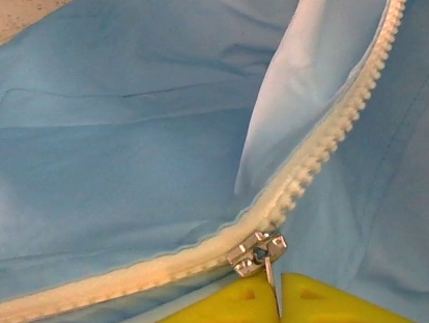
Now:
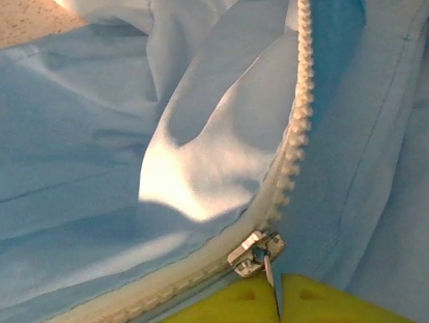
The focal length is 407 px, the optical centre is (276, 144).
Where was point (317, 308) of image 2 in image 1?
on the gripper
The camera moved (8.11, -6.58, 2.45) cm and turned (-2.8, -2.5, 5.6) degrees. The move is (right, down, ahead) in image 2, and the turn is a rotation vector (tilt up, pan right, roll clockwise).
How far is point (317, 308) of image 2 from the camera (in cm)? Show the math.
Same point in image 1: it moves with the camera, so can't triangulate
Estimated depth ≈ 7.3 cm
